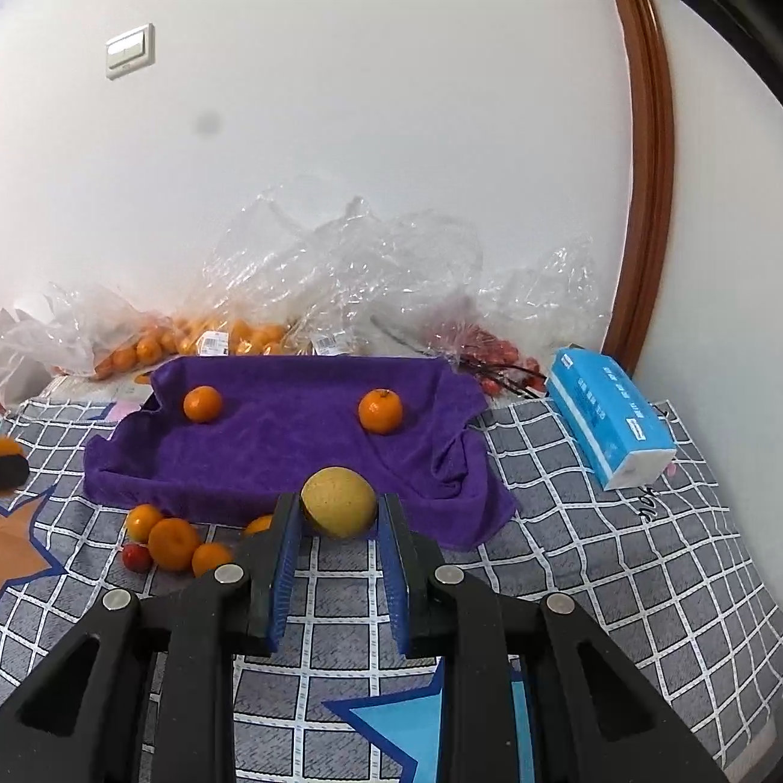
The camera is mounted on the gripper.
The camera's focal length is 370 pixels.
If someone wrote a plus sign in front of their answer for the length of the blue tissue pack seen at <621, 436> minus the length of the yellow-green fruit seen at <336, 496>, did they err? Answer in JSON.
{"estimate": "no"}

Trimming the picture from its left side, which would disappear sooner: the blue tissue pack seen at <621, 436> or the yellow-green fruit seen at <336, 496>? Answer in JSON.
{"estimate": "the yellow-green fruit"}

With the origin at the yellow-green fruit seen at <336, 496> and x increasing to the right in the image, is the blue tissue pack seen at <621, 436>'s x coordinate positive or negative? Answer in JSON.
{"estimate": "positive"}

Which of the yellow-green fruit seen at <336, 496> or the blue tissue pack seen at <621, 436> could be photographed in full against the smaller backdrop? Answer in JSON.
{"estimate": "the yellow-green fruit"}

